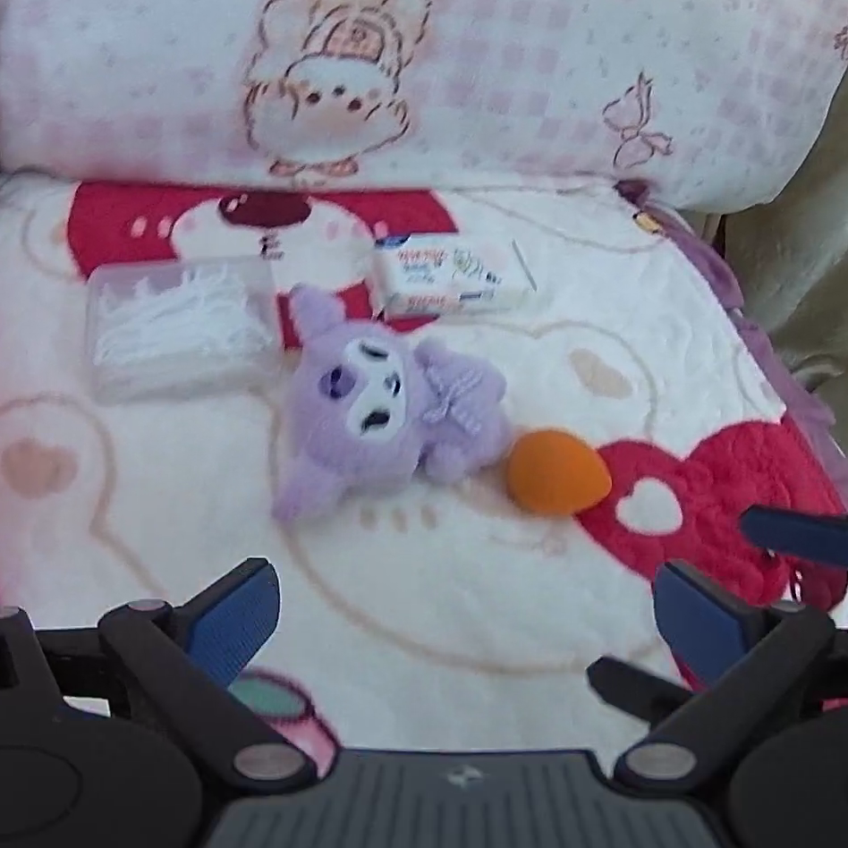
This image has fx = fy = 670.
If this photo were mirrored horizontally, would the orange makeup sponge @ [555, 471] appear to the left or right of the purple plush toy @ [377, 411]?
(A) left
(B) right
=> A
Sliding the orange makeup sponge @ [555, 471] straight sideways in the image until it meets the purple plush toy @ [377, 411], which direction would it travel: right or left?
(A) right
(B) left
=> B
